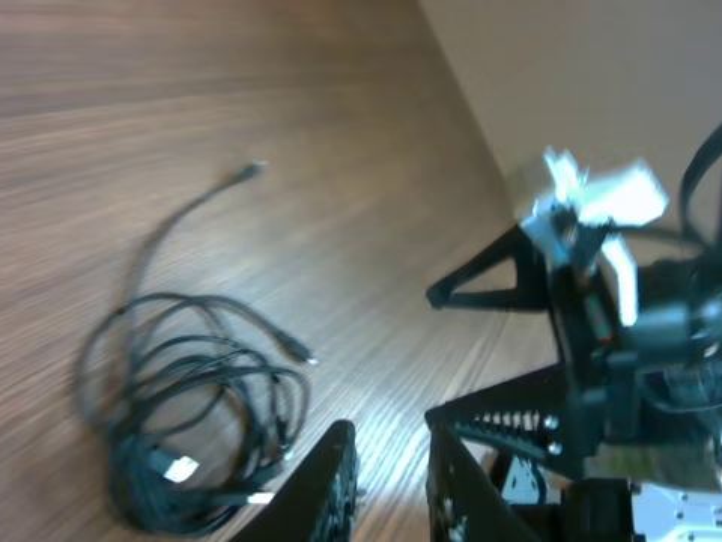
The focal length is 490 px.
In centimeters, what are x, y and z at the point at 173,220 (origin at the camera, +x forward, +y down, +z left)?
(36.2, -3.6, 13.4)

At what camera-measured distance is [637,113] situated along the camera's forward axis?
0.744 m

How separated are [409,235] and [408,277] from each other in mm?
59

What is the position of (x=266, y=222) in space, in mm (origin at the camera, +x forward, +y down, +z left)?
(427, -42, 80)

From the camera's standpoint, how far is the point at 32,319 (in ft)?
0.916

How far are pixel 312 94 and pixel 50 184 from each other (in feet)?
0.966

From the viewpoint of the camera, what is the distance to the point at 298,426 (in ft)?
1.268

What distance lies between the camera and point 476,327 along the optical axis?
2.120 ft

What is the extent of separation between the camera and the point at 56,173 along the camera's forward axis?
312mm

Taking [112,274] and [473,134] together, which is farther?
[473,134]

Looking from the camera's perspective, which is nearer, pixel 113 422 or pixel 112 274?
pixel 113 422

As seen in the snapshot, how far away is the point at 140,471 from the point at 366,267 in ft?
0.931

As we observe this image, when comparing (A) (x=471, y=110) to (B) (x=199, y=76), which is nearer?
(B) (x=199, y=76)

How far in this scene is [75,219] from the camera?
0.313m

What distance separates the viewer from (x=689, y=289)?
0.218 meters

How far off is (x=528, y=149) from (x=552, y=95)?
0.322ft

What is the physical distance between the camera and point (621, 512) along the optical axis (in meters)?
0.416

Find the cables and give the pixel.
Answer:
[194,399]
